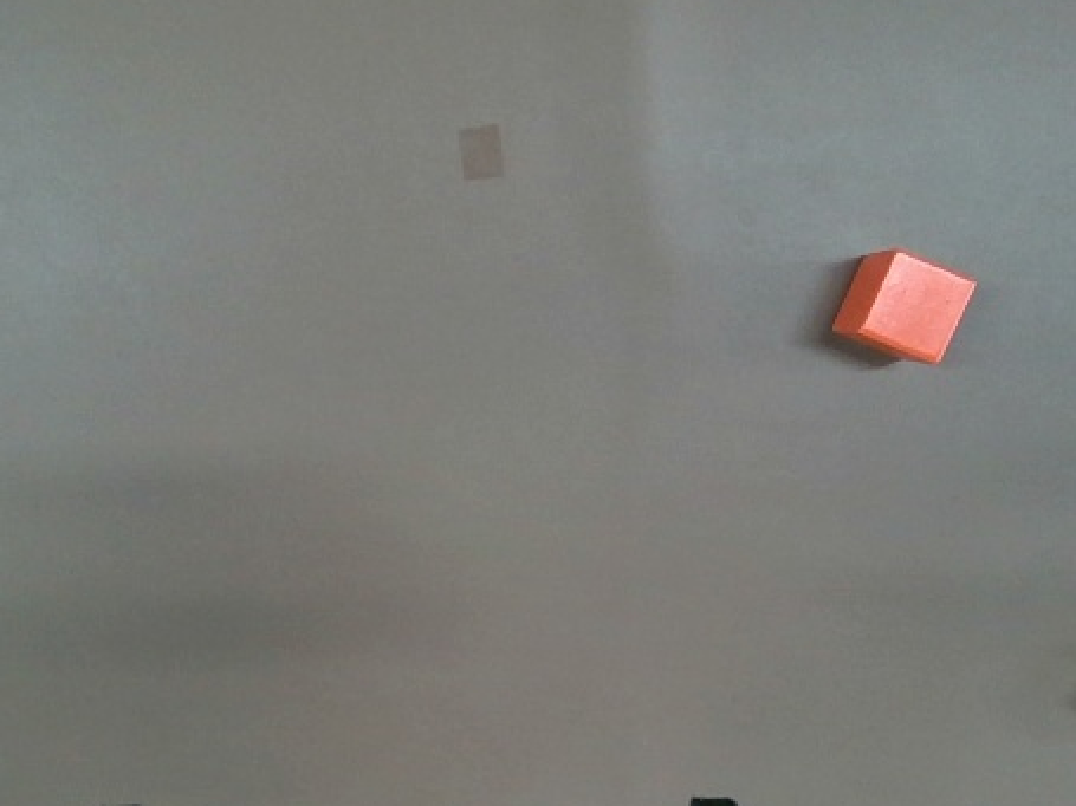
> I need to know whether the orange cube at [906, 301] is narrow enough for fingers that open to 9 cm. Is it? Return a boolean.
True
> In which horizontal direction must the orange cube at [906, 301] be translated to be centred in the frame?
Left
